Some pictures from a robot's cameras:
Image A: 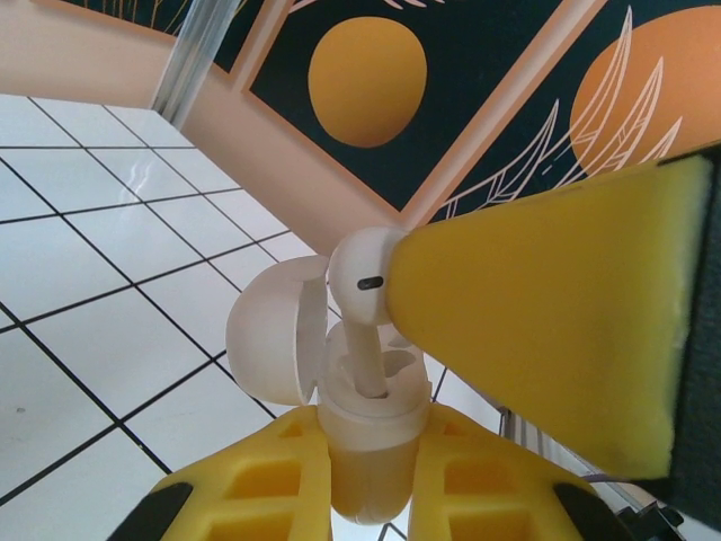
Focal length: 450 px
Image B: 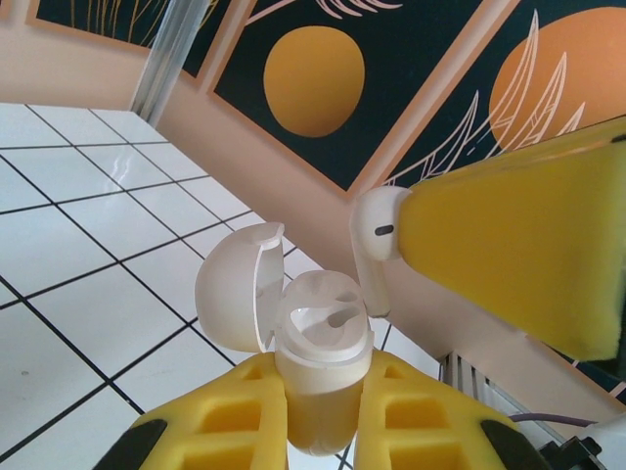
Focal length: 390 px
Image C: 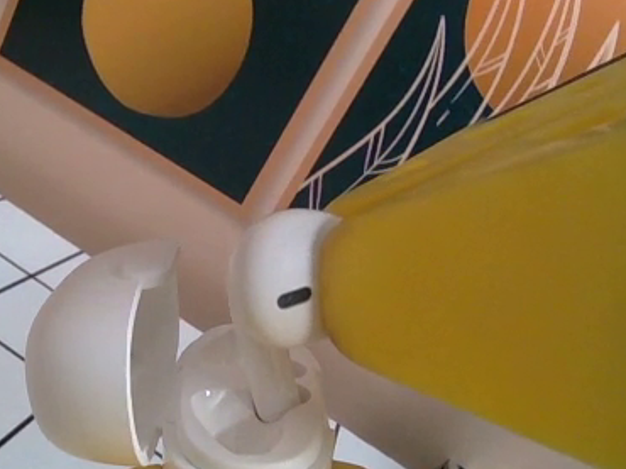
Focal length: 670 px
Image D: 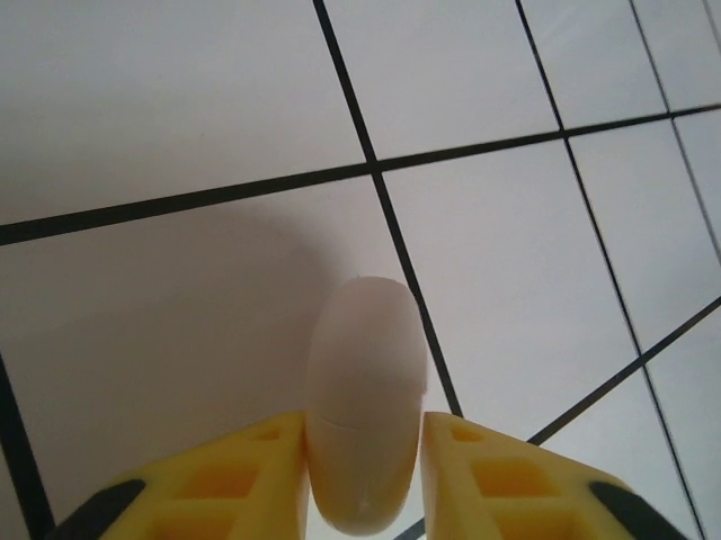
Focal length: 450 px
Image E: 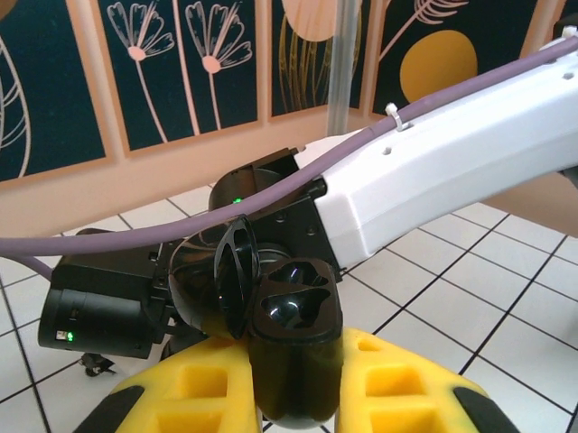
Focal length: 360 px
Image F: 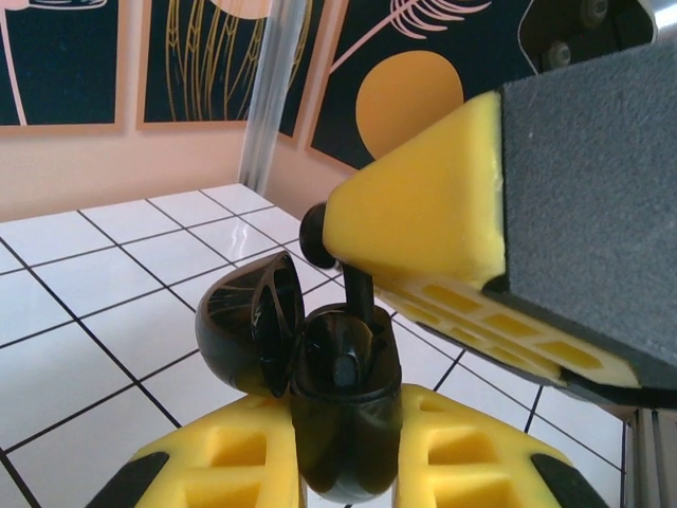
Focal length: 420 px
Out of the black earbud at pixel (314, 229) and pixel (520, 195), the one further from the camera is the black earbud at pixel (314, 229).
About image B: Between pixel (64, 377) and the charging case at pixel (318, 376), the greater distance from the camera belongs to pixel (64, 377).
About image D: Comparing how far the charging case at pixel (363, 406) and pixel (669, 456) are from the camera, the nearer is the charging case at pixel (363, 406).
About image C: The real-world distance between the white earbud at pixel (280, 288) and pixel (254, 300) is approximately 0.3 centimeters.
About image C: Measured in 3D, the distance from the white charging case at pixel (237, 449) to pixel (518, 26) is 60.0 centimeters.
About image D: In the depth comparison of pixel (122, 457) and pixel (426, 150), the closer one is pixel (122, 457).
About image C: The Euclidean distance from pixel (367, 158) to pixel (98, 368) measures 59.6 centimeters.
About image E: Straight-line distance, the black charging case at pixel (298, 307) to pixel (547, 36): 79.8 centimeters.
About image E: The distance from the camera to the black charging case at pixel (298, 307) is 8.3 centimeters.
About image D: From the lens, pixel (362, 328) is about 7.4 centimeters away.
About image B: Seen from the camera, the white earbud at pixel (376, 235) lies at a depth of 7.8 centimeters.
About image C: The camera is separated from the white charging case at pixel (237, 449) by 7.5 centimeters.
